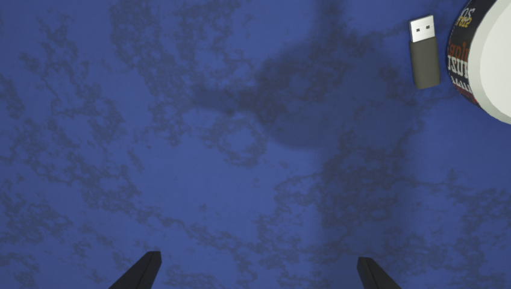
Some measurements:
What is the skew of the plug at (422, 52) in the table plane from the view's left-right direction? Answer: ~72 deg
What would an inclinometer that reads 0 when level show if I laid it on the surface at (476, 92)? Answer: ~46 deg
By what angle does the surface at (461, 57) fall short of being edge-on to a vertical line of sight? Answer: ~0 deg
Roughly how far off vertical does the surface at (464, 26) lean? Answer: ~0 deg
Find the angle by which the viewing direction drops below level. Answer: ~64 deg
